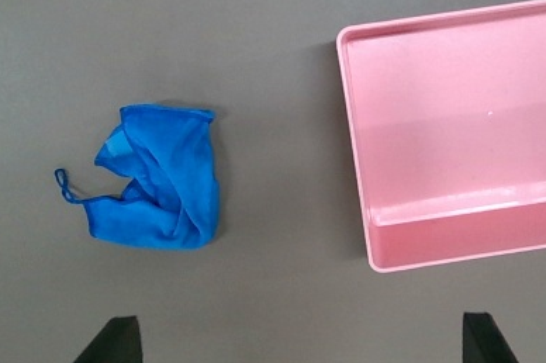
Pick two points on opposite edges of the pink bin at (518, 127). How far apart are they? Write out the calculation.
True size ≈ 25.9 cm
Edges: (507, 5), (542, 247)
Apparent size = √((542 − 507)² + (247 − 5)²) = 245 px
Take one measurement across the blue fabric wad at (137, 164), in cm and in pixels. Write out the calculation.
True size ≈ 16.3 cm
Edges: (137, 104), (137, 246)
Apparent size = 246 − 104 = 142 px
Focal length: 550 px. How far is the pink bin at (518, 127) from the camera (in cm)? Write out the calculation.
Depth = focal length × true size ÷ apparent size = 550 × 25.9 ÷ 245 = 58.1 cm
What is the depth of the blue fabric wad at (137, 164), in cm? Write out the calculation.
Depth = focal length × true size ÷ apparent size = 550 × 16.3 ÷ 142 = 63.1 cm
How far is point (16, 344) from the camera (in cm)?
65.8
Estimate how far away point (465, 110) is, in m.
0.608
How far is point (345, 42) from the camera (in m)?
0.570
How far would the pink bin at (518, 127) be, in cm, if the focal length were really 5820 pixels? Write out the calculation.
Depth = focal length × true size ÷ apparent size = 5820 × 25.9 ÷ 245 = 615.3 cm
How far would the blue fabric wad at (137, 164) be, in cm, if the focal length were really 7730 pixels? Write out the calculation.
Depth = focal length × true size ÷ apparent size = 7730 × 16.3 ÷ 142 = 887.3 cm
